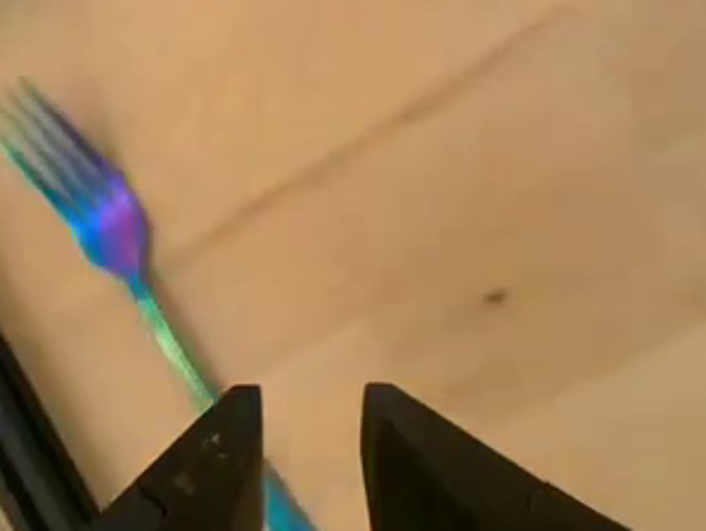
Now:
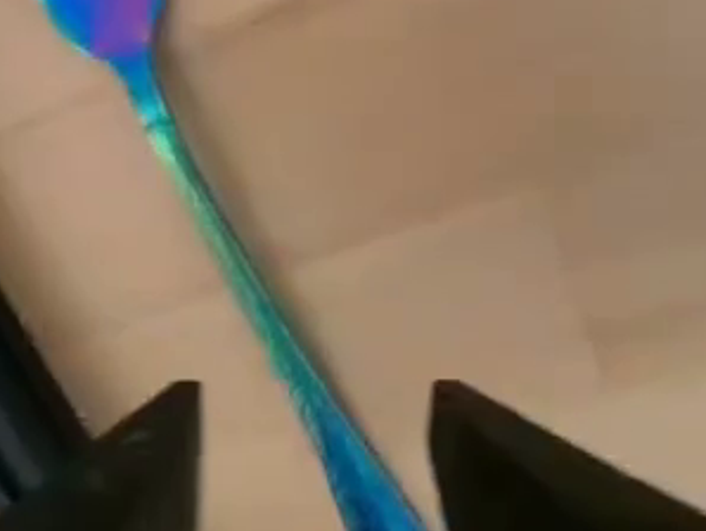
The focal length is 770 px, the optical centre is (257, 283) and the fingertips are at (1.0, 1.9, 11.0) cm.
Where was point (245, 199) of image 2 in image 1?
[204, 352]
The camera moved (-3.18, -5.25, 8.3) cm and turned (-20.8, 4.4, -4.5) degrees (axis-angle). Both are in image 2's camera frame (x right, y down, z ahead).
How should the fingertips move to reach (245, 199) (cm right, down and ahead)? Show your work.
Same point in image 1: (204, 352)
Lens distortion: small
With the camera's turn undone = (204, 352) rotated by (20.8, -4.4, 4.5) degrees = (146, 59)
Shift in y = 59 - 199 = -140 px
Pixels from centre = 59 - 283 = -224 px
Depth = (focal length * move down - pixels from centre * move ahead) / shift = (770 * (-5.25) - (-224) * 8.3) / (-140) = (-4042.5 - (-1859.2)) / (-140) = -2183.3 / (-140) = 15.6 cm
Right of the camera = (x - centre x) * depth / focal length = (245 - 257) * 15.6 / 770 = -0.2 cm
Down from the camera = (y - centre y) * depth / focal length = (199 - 283) * 15.6 / 770 = -1.7 cm
From the fingertips = (right, down, depth) - fingertips = (-0.2, -1.7, 15.6) - (1.0, 1.9, 11.0) = (-1.2, -3.6, 4.6) cm
Is that point where the fingertips would close? no
